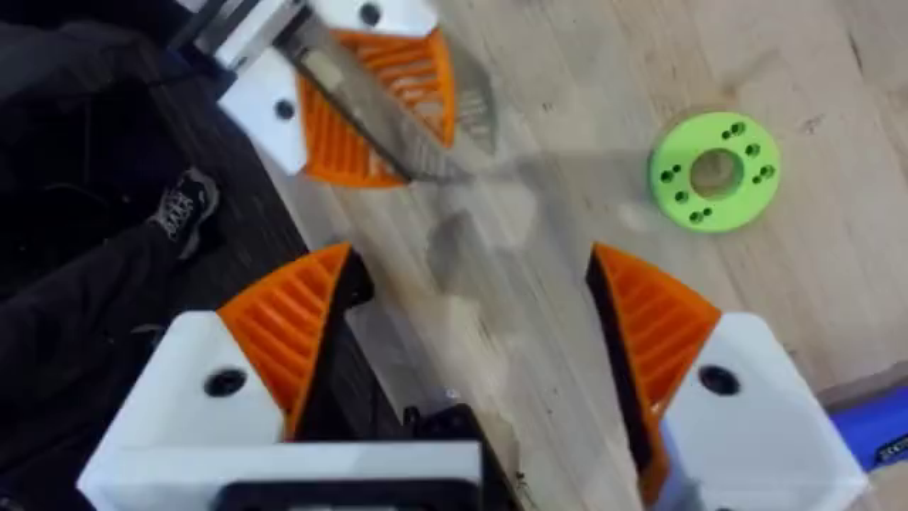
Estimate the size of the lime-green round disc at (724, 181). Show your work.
Physical size ≈ 8.7 cm
Edges: (674, 130), (757, 214)
Size in pixels = √((757 - 674)² + (214 - 130)²) = 118 px
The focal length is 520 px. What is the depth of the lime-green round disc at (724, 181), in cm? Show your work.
Distance from the camera = focal length · physical size / size in pixels = 520 · 8.7 / 118 = 38.3 cm
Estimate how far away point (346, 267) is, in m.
0.167
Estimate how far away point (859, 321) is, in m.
0.405
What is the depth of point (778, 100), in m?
0.382
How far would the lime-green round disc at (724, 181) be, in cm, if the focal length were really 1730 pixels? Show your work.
Distance from the camera = focal length · physical size / size in pixels = 1730 · 8.7 / 118 = 127.6 cm
